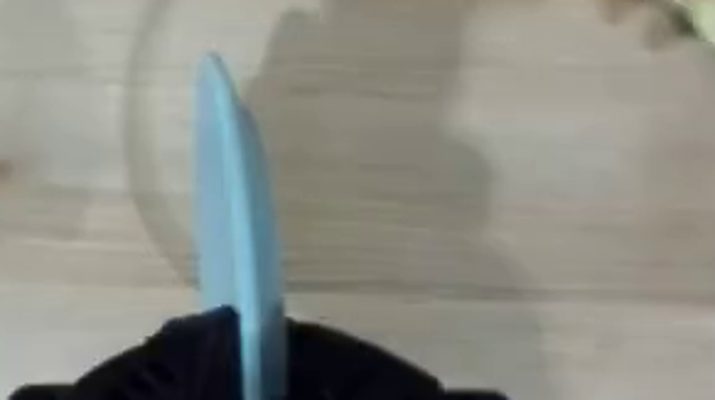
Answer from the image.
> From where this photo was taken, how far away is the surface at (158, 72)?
39.0 centimetres
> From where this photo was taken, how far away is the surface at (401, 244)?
41.7 centimetres
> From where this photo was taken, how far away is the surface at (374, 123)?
40.6 centimetres
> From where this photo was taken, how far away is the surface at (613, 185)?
42.4 centimetres
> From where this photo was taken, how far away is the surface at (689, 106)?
42.2 centimetres
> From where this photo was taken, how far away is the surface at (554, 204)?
42.3 centimetres
